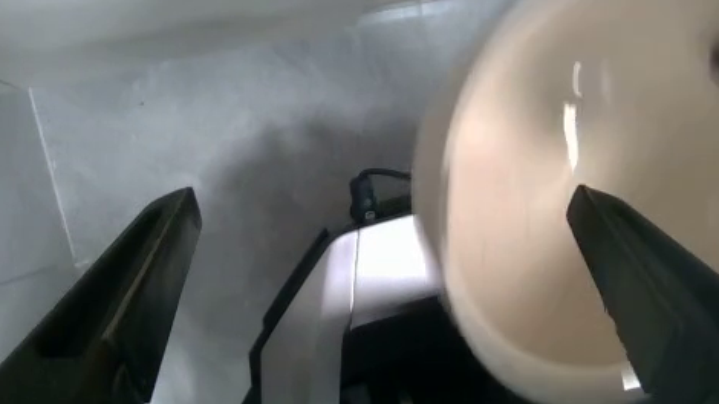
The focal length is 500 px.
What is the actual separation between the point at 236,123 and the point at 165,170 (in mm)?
116

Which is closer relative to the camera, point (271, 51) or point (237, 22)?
point (237, 22)

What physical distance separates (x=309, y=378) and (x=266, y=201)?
0.990 feet

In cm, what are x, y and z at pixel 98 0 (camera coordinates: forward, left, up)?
(37.2, 19.4, 15.0)

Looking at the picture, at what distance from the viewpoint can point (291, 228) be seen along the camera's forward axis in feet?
2.34

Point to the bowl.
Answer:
(528, 221)

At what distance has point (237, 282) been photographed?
0.71m

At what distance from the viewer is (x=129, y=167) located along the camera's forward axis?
66.9cm

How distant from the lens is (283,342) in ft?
1.57

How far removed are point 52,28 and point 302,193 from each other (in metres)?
0.38

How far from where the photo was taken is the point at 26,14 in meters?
0.36

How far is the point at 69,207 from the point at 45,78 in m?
0.20

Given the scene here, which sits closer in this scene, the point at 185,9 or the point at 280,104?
the point at 185,9

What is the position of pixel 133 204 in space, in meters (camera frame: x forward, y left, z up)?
(0.672, 0.306, -0.003)

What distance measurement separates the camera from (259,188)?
70.2cm

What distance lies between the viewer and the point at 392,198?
1.712ft

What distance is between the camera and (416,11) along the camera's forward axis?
70.9 cm
